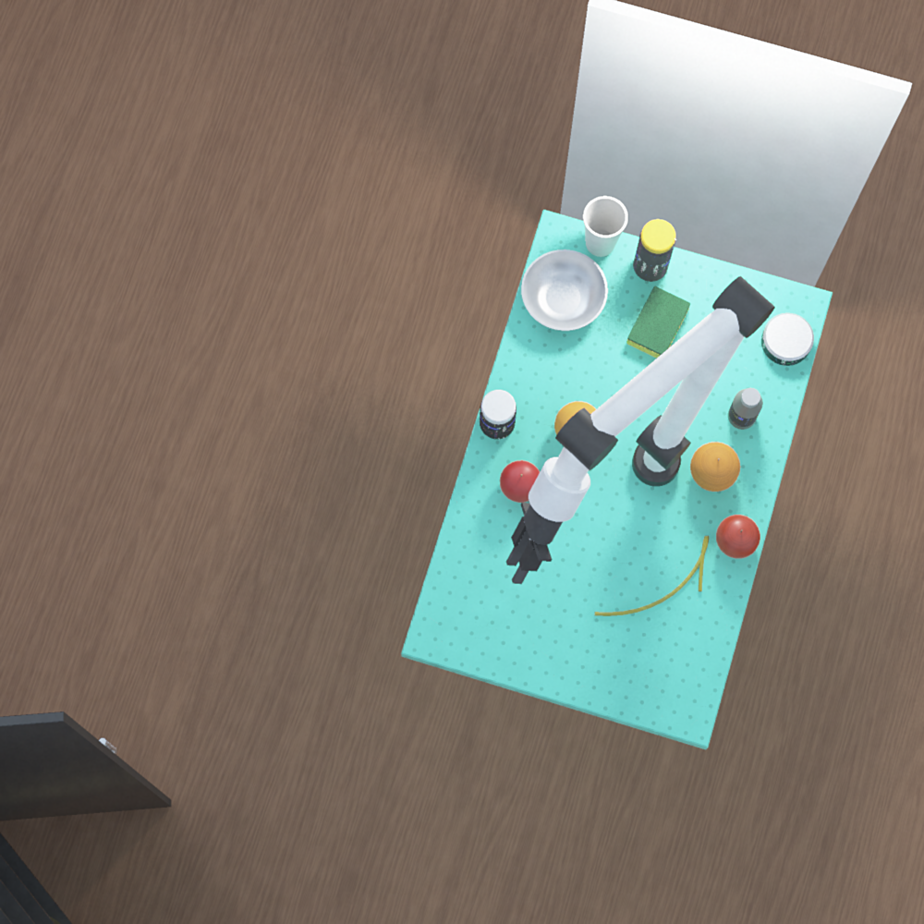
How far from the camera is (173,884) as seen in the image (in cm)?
382.6

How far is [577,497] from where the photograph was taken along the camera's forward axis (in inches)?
111.30

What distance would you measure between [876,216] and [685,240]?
1.594ft

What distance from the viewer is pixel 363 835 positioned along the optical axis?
12.642 feet

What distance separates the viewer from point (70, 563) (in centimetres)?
399.8

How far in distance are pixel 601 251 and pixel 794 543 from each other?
928mm

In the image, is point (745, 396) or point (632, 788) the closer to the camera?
point (745, 396)

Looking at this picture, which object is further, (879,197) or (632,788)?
(879,197)

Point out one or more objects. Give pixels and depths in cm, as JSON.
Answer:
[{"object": "jar", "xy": [497, 414], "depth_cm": 323.2}]

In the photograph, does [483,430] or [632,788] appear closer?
[483,430]

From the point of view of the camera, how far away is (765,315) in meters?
2.775

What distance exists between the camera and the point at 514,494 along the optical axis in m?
3.244

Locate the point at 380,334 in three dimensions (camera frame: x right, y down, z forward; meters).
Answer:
(-0.170, -0.265, 4.135)

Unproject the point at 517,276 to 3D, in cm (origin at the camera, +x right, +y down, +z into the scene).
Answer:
(11.7, -38.8, 417.1)

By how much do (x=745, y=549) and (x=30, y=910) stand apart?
4.746ft

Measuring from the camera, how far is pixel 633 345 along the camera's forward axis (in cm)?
335.7

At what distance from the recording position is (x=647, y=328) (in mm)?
3346

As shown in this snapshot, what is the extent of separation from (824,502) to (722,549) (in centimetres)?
86.9
